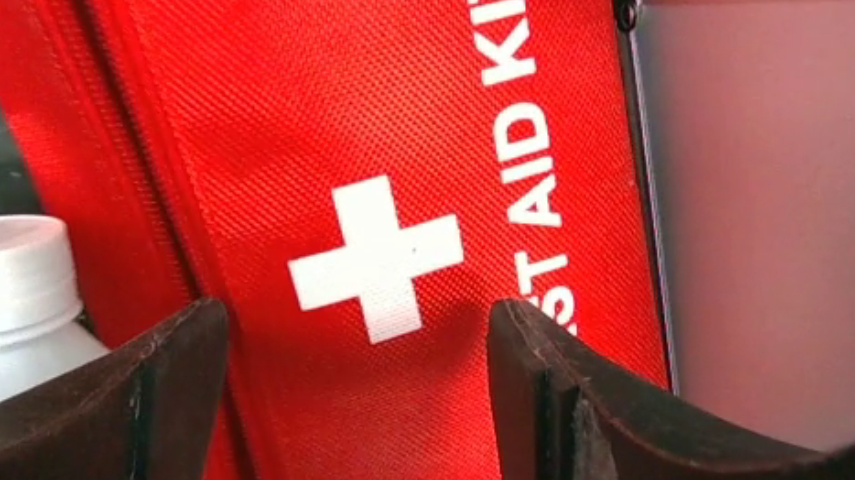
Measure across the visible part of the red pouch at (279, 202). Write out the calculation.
Real size ≈ 12.2 cm
Edge pixels: (76, 246), (627, 127)
Size in pixels = √((627 - 76)² + (246 - 127)²) = 564 px
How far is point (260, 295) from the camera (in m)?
0.146
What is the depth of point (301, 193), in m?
0.142
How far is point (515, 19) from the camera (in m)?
0.145
